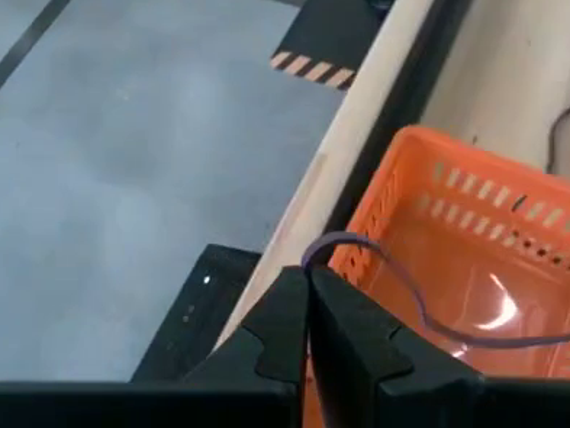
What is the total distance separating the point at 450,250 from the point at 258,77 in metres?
1.198

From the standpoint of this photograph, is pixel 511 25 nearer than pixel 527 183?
No

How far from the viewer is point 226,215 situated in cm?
119.4

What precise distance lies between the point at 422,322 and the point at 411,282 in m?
0.019

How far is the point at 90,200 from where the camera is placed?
124.8 centimetres

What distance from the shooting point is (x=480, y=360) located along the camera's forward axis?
211mm

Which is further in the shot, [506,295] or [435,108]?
[435,108]

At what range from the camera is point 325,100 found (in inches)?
50.86

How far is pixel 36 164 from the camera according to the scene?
51.65 inches

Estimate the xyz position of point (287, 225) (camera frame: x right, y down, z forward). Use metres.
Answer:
(0.001, 0.006, 0.247)

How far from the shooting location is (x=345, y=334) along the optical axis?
0.240ft

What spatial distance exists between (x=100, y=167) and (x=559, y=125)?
1227 millimetres

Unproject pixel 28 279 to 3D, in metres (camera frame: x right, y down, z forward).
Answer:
(-0.660, 0.168, 1.179)

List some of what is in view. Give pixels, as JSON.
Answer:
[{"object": "thin band", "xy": [486, 343]}]

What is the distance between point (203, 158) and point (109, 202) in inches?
10.93

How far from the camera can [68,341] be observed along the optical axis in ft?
3.638

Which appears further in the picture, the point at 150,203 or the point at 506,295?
the point at 150,203

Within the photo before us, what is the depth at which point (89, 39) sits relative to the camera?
147.5 centimetres
